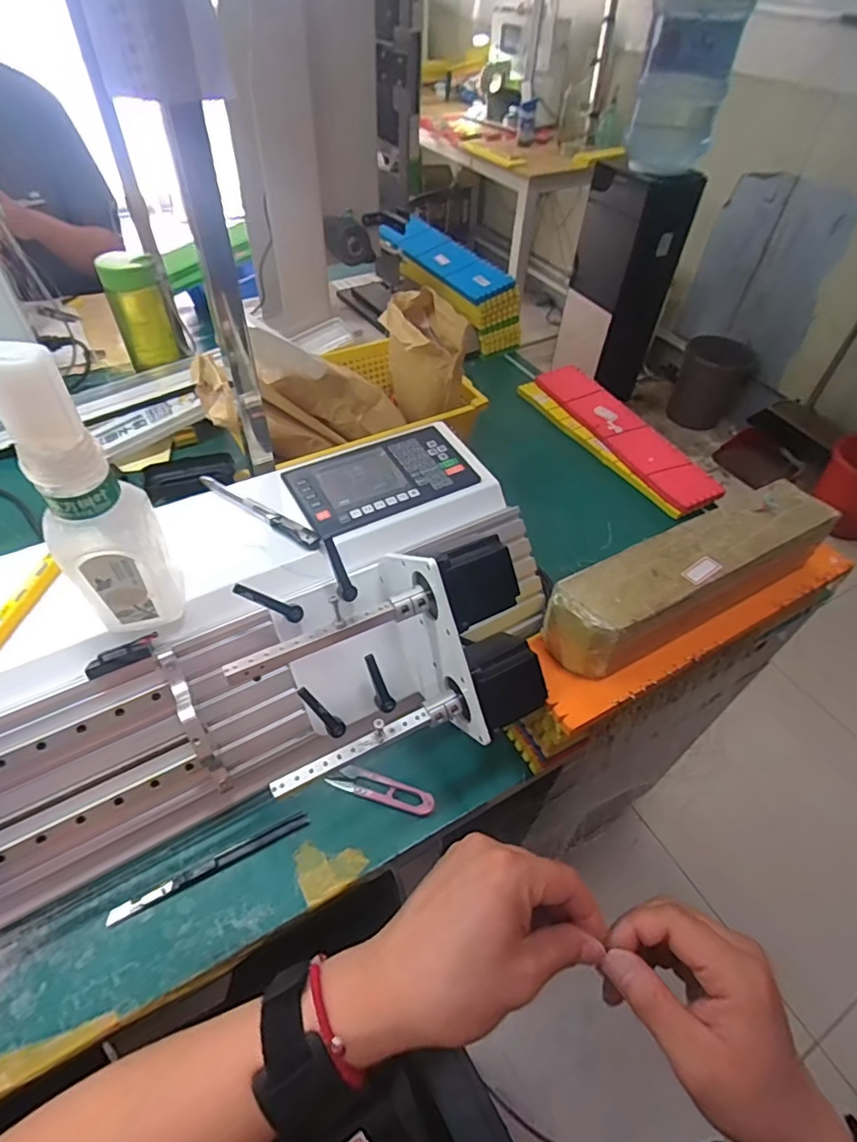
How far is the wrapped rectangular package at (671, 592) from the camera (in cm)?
45.6
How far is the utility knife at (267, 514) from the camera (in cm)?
48.1
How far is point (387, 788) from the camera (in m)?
0.466
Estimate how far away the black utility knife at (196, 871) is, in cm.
42.9
